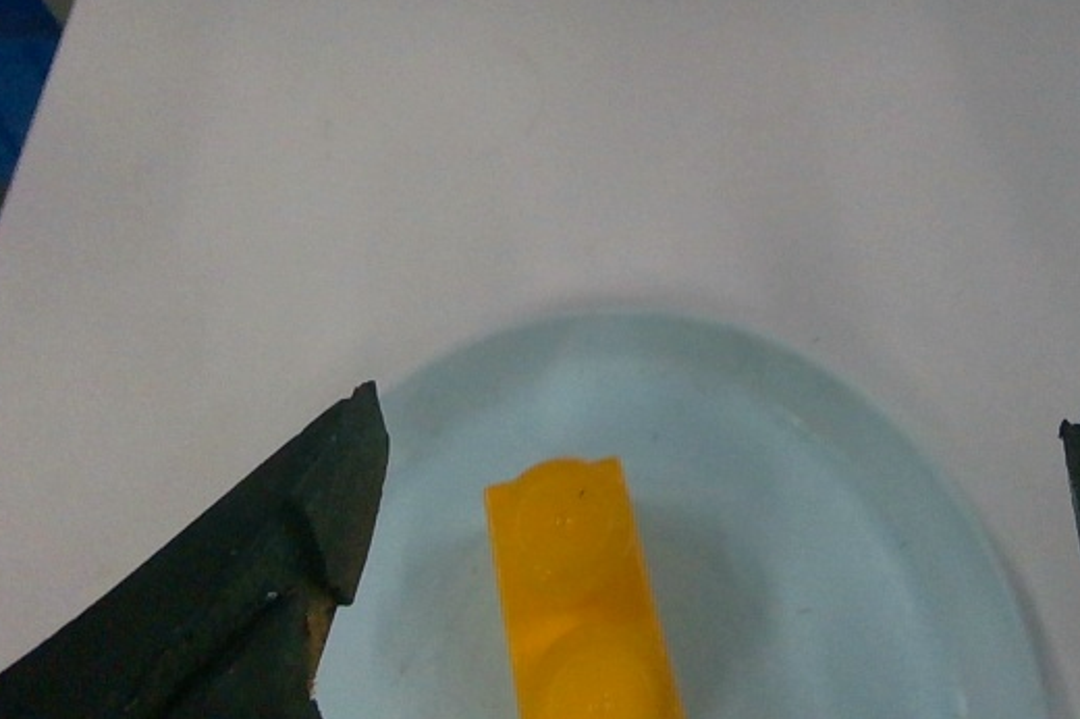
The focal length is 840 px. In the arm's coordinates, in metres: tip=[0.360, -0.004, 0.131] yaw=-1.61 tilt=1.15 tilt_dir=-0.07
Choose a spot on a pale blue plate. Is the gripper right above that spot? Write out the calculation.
Pale blue plate: pixel (842, 451)
Spot straight below the gripper: (669, 636)
Error right in the picture ~ 0.046 m
Error up in the picture ~ 0.043 m
Picture right, in the arm's axes = (cos(yaw), sin(yaw)) = (cos(-1.61), sin(-1.61)) = (-0.039, -0.999)
Picture up, in the arm's axes = (-sin(yaw), cos(yaw)) = (0.999, -0.039)
Move = error right * picture right + error up * picture up = 0.046 * (-0.039, -0.999) + 0.043 * (0.999, -0.039) = (0.041, -0.048) m
Goal = tip + move = (0.360, -0.004) + (0.041, -0.048) = (0.401, -0.052) m
Length of the move = sqrt(0.041**2 + (-0.048)**2) = 0.063 m
Lined up (within 0.02 m)? 0.063 >= 0.02, so no
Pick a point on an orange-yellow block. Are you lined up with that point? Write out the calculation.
Orange-yellow block: pixel (582, 584)
Spot straight below the gripper: (669, 636)
Error right in the picture ~ -0.019 m
Error up in the picture ~ -0.001 m
Picture right, in the arm's axes = (cos(yaw), sin(yaw)) = (cos(-1.61), sin(-1.61)) = (-0.039, -0.999)
Picture up, in the arm's axes = (-sin(yaw), cos(yaw)) = (0.999, -0.039)
Move = error right * picture right + error up * picture up = -0.019 * (-0.039, -0.999) + (-0.001) * (0.999, -0.039) = (0.000, 0.019) m
Goal = tip + move = (0.360, -0.004) + (0.000, 0.019) = (0.360, 0.015) m
Length of the move = sqrt(0.000**2 + 0.019**2) = 0.019 m
Lined up (within 0.02 m)? 0.019 < 0.02, so yes
